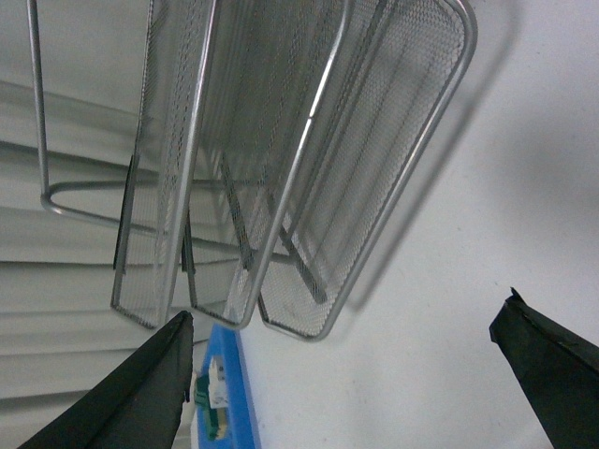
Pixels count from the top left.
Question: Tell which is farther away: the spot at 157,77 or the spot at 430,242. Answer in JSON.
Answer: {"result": "spot at 157,77"}

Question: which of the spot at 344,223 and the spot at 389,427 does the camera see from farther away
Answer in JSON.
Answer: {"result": "spot at 344,223"}

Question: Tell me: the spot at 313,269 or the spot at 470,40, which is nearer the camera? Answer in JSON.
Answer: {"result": "spot at 470,40"}

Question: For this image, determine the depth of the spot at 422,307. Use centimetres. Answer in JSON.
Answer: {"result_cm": 24.5}

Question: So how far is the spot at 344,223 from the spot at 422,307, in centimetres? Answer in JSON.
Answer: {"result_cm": 11.7}

